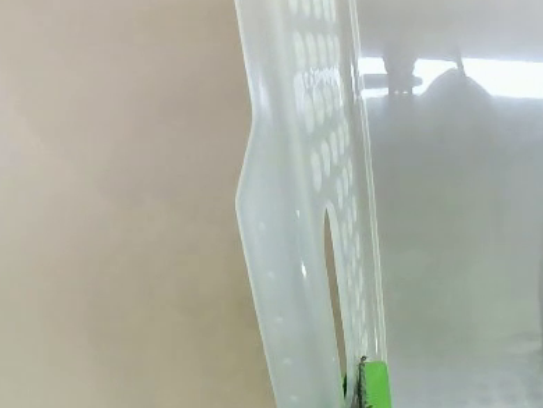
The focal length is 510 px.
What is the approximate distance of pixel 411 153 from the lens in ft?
0.52

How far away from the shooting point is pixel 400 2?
144 millimetres

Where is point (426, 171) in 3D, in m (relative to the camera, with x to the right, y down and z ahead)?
(0.050, -0.011, 0.159)

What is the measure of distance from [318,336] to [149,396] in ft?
0.50

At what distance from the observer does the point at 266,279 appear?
9.2 cm

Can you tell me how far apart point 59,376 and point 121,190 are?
4.47 inches

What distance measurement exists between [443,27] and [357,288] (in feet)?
0.28

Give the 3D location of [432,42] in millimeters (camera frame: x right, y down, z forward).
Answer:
(49, -51, 146)

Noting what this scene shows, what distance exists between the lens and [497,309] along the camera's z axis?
0.17 meters

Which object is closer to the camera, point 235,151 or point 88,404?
point 235,151

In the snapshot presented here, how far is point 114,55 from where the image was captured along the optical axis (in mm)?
170

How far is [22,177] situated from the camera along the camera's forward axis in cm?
19.6

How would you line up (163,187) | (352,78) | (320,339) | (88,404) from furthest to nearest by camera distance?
(88,404) → (163,187) → (352,78) → (320,339)

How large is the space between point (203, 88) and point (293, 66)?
80mm

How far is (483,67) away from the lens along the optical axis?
144 mm

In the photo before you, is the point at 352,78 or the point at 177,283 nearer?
the point at 352,78

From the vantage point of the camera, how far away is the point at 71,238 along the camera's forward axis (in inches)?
7.86

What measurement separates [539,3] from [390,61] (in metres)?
0.05

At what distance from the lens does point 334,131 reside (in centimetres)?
12.7

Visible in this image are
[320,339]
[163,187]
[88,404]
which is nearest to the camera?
[320,339]

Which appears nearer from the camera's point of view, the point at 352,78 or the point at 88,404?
the point at 352,78

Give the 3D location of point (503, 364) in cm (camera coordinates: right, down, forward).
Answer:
(9.0, 6.2, 17.5)

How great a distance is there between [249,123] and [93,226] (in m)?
0.08
